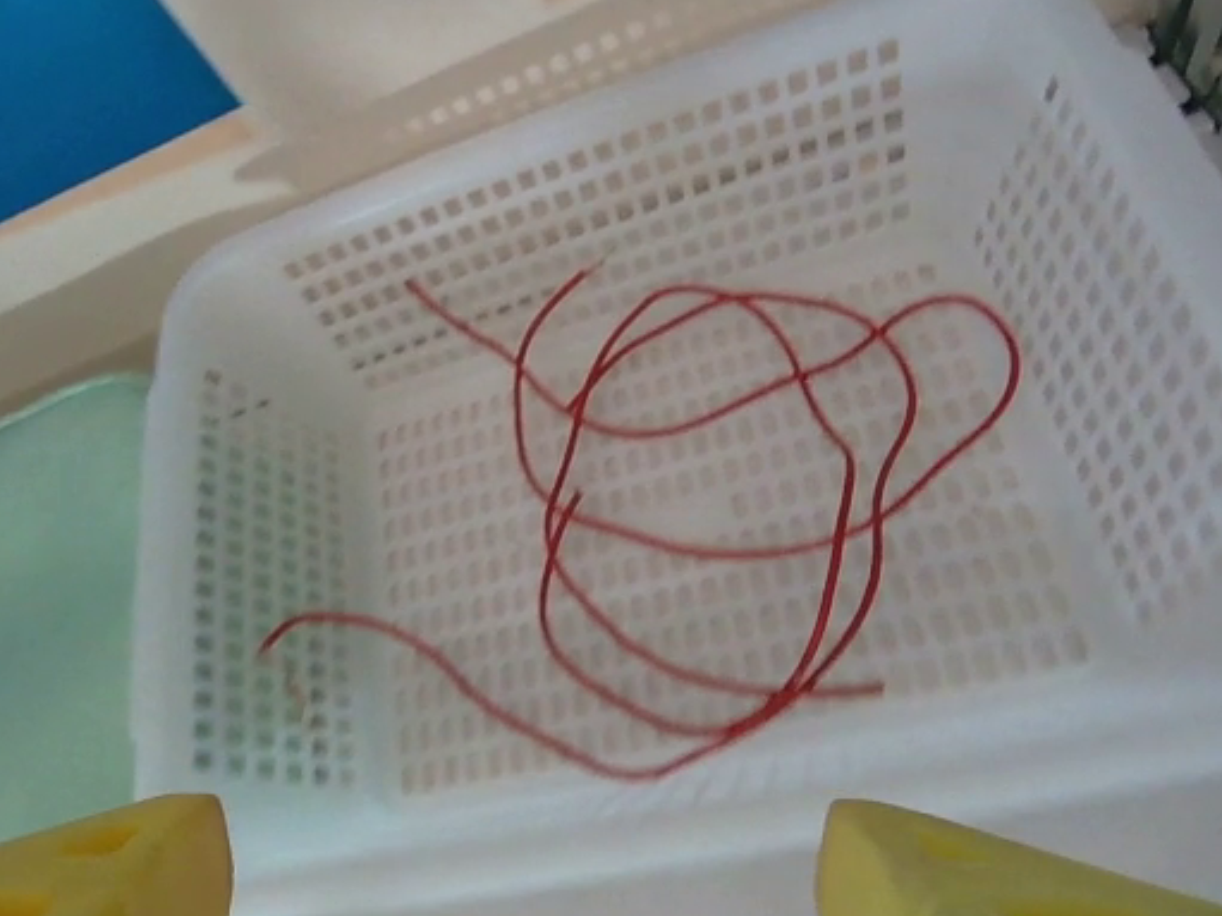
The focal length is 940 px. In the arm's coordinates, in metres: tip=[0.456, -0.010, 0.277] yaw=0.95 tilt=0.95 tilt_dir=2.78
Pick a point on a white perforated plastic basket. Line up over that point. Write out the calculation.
White perforated plastic basket: at (950, 130)
Going straight down, the gripper lands at: (780, 914)
Offset right in the image: about 0.096 m
Offset up in the image: about 0.263 m
Image right, in the arm's axes = (cos(yaw), sin(yaw)) = (cos(0.95), sin(0.95)) = (0.582, 0.813)
Image up, in the arm's axes = (-sin(yaw), cos(yaw)) = (-0.813, 0.582)
Move = offset right * image right + offset up * image up = 0.096 * (0.582, 0.813) + 0.263 * (-0.813, 0.582) = (-0.158, 0.231) m
Goal = tip + move = (0.456, -0.010) + (-0.158, 0.231) = (0.298, 0.221) m
Distance to move = sqrt((-0.158)^2 + 0.231^2) = 0.280 m
Lined up to begin with (within 0.02 m)? 0.280 >= 0.02, so no
